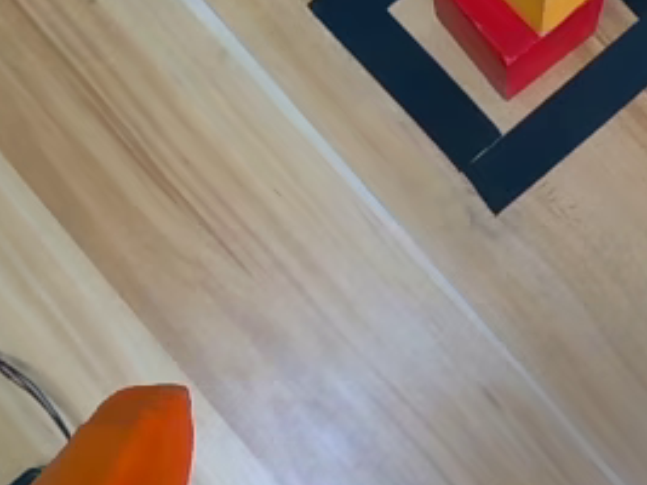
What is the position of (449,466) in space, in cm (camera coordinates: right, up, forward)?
(4.4, -7.8, 32.1)

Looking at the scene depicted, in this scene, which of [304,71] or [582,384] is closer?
[582,384]

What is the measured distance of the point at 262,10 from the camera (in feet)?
1.170

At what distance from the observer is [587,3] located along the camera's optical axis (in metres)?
0.298

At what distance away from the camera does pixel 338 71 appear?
34.9 cm

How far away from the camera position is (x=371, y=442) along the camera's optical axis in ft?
1.072

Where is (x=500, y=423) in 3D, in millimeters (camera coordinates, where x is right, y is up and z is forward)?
(61, -62, 320)

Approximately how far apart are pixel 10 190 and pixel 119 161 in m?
0.042

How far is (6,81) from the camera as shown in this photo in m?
0.369

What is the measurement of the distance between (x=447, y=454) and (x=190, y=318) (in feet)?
0.338

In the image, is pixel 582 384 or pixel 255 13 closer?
pixel 582 384

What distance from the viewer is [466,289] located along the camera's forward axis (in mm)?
329

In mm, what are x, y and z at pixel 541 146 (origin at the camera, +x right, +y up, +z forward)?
(76, 33, 332)

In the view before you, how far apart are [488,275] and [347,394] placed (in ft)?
0.211

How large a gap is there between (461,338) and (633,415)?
0.065 m

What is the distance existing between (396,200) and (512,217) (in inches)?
1.62

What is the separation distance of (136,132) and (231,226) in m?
0.049

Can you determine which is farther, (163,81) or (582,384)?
(163,81)

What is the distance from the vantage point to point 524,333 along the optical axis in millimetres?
323

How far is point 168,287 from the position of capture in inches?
13.68

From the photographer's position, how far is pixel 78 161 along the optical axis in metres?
0.360
